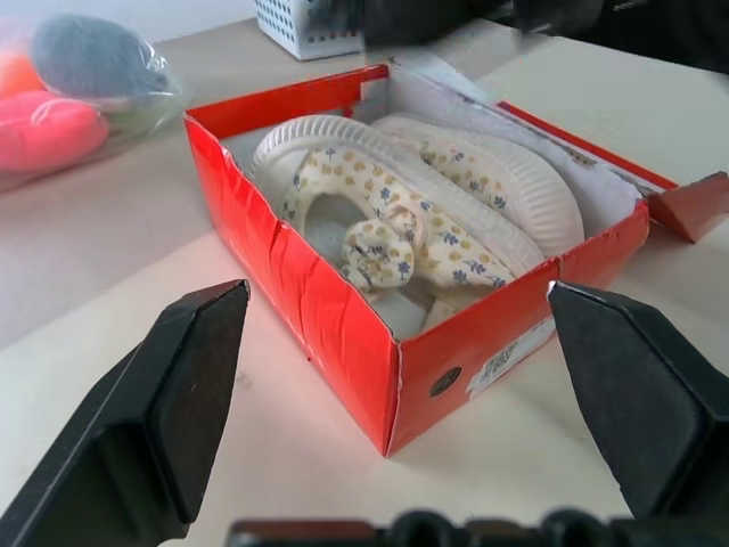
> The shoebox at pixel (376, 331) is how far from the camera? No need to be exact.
Roughly 14 cm.
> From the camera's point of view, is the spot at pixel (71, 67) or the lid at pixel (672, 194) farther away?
That's the spot at pixel (71, 67).
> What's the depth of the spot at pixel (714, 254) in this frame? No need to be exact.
Looks like 28 cm.
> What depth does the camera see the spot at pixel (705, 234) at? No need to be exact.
About 29 cm from the camera.
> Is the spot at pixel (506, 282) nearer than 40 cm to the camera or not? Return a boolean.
true
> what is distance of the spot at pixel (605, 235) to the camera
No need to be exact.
The depth is 17 cm.
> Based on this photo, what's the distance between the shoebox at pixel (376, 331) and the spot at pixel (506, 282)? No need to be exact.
My estimate is 8 cm.
